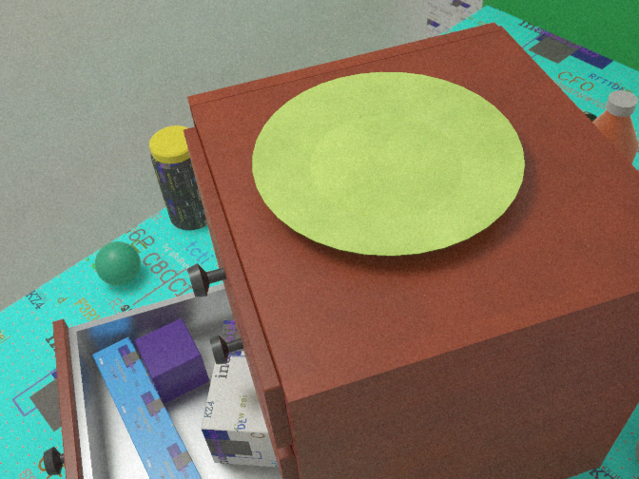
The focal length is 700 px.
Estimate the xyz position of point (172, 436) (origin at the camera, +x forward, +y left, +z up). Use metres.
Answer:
(0.699, 0.147, -0.198)

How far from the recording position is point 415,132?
1.865 ft

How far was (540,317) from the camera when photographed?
44.9 cm

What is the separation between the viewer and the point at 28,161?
0.975m

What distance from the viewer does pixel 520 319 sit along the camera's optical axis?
1.474ft

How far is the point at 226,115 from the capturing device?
60.3 cm

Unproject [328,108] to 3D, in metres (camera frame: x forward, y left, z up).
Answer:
(0.585, -0.008, 0.109)

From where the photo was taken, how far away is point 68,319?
87.0cm

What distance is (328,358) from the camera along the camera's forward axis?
1.438 feet

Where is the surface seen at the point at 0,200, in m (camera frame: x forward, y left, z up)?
(0.978, 0.449, 0.056)

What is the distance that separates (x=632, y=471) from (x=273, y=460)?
0.362 meters

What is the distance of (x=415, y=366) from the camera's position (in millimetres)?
437

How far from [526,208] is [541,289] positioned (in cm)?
7.4

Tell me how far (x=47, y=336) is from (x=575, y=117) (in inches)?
25.58

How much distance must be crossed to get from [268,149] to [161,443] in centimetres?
33.2

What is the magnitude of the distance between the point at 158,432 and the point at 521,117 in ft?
1.506

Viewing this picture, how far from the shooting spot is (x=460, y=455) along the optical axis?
571 mm
